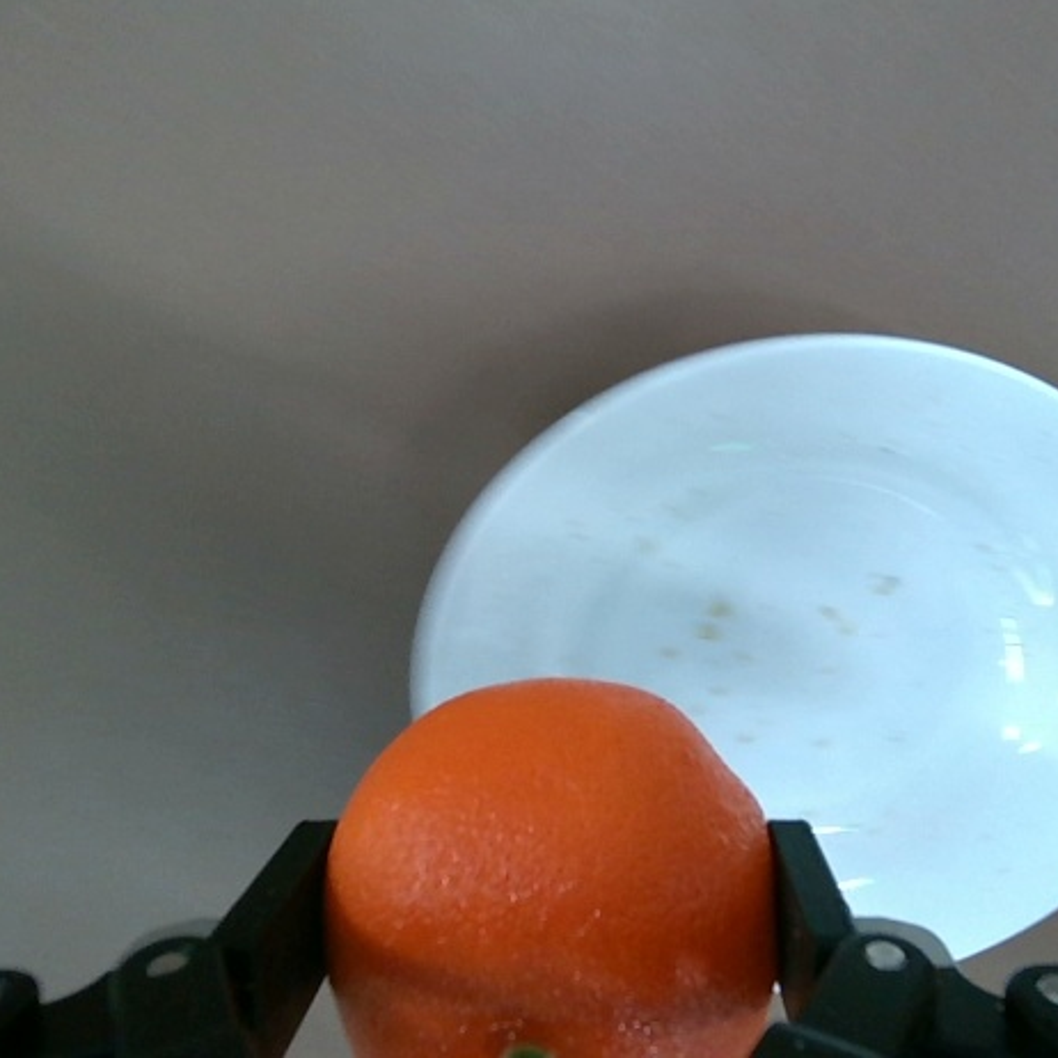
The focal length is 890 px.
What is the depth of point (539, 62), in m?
0.22
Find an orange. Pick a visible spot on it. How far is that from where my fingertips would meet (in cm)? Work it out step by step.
Where the fingertips would meet: pixel (553, 853), depth ≈ 16.4 cm
Orange: pixel (553, 880), depth ≈ 12.2 cm
Forward = object depth - fingertip depth = 12.2 - 16.4 = -4.2 cm
Right of the fingertips ≈ 0.3 cm
Down from the fingertips ≈ -1.2 cm
Total distance = √(forward² + right² + down²) = √((-4.2)² + 0.3² + (-1.2)²) = 4.4 cm
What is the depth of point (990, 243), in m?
0.23
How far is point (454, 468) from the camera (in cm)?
26.5
